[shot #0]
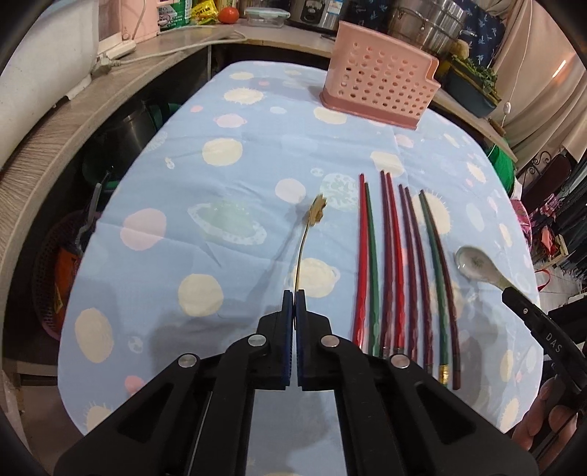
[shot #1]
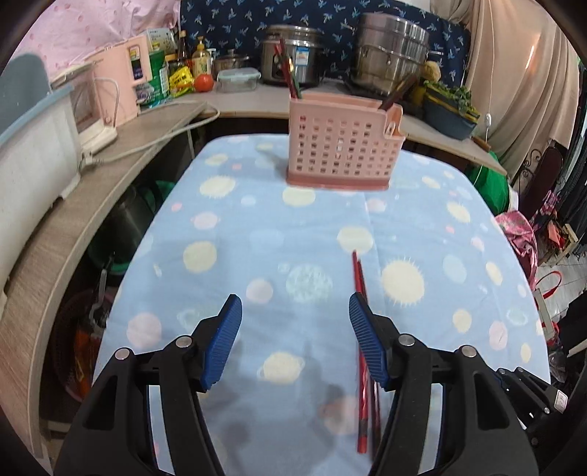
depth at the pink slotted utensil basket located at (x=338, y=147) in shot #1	31.9 cm
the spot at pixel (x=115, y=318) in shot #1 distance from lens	19.7 cm
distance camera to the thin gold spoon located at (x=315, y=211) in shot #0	20.0 cm
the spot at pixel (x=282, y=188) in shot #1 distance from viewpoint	36.5 cm
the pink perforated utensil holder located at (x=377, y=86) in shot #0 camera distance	26.8 cm
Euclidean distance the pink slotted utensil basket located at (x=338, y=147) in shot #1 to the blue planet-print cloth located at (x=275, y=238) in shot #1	16.8 cm
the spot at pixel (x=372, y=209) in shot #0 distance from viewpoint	22.5 cm
